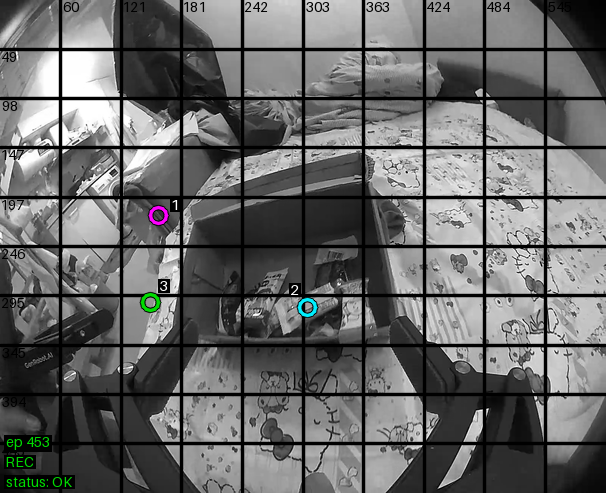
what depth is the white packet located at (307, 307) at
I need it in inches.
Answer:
11.4
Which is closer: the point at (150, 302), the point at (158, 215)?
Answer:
point at (158, 215)
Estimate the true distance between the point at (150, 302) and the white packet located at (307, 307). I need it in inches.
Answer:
55.4
